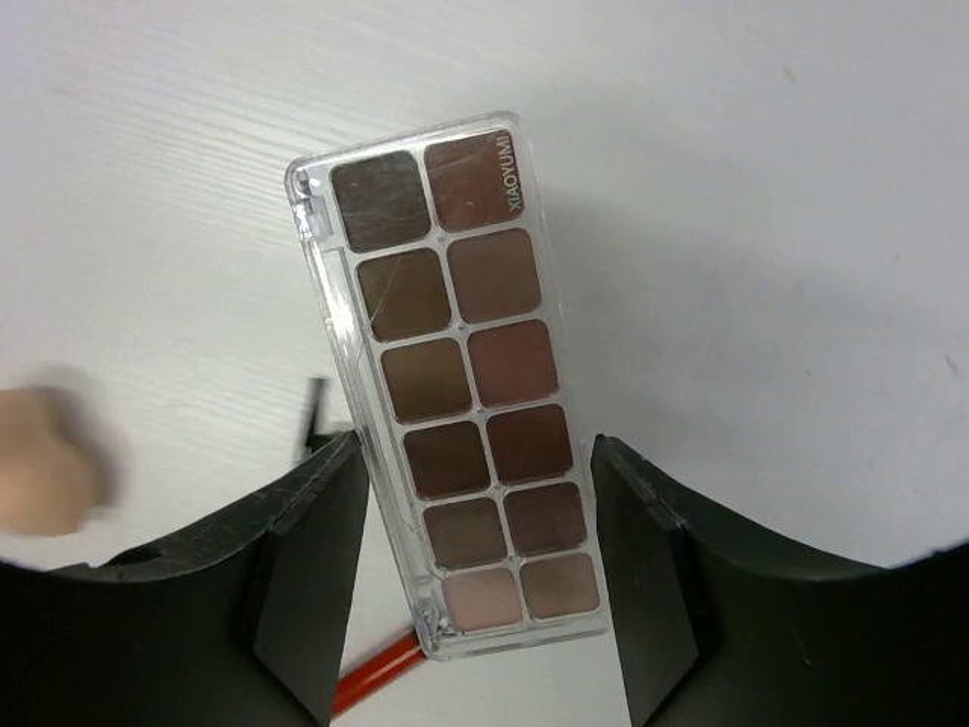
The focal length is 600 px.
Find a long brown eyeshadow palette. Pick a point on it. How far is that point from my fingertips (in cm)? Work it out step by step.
Where the fingertips would meet: pixel (479, 445), depth ≈ 14.9 cm
Long brown eyeshadow palette: pixel (421, 227), depth ≈ 12.8 cm
Forward = object depth − fingertip depth = 12.8 − 14.9 = -2.1 cm
Right of the fingertips ≈ -1.2 cm
Down from the fingertips ≈ -4.9 cm
Straight-line distance = √(forward² + right² + down²) = √((-2.1)² + (-1.2)² + (-4.9)²) = 5.5 cm
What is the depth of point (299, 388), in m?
0.218
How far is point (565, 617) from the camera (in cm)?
15.0
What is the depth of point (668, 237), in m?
0.208
